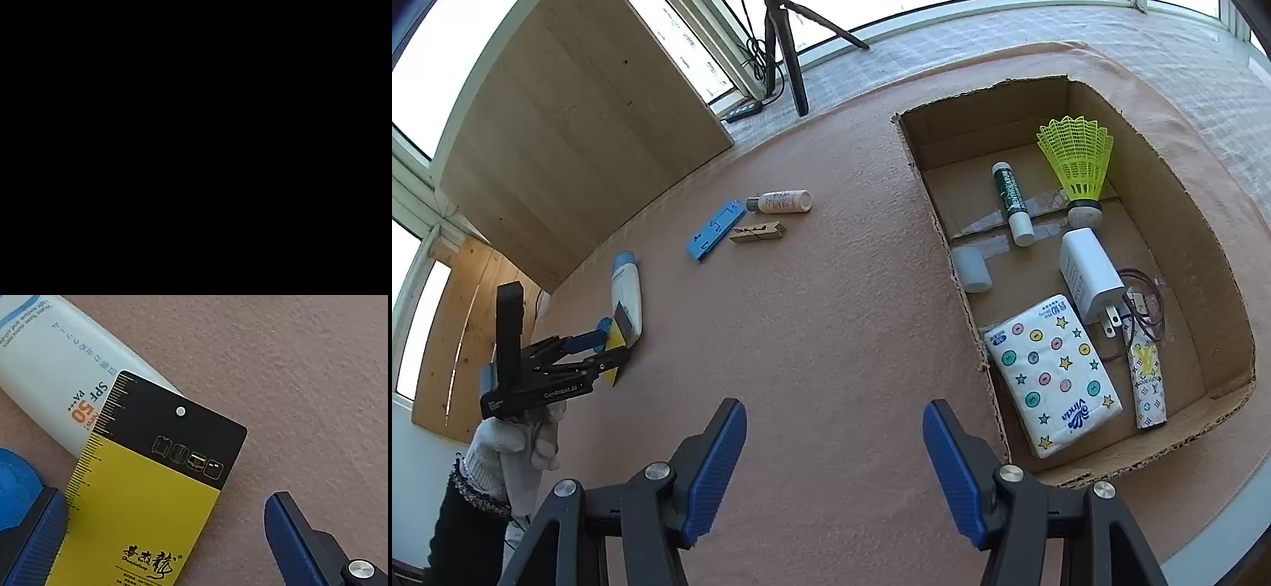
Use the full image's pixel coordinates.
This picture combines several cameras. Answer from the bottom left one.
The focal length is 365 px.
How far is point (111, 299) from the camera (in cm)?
17.8
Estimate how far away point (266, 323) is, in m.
0.177
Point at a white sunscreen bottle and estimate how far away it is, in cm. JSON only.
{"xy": [35, 349], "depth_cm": 13.4}
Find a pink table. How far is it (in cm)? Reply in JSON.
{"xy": [371, 408], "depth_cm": 16.3}
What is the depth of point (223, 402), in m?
0.160
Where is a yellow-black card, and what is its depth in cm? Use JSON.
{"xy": [147, 515], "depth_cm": 12.4}
